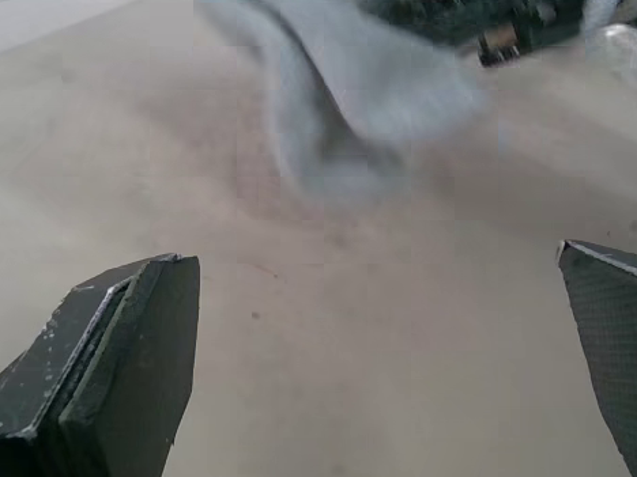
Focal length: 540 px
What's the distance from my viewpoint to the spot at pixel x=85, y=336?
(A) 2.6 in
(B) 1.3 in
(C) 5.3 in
A
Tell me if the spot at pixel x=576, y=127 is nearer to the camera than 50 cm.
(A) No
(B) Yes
B
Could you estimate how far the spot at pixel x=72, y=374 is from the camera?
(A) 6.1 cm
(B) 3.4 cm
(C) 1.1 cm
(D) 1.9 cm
A
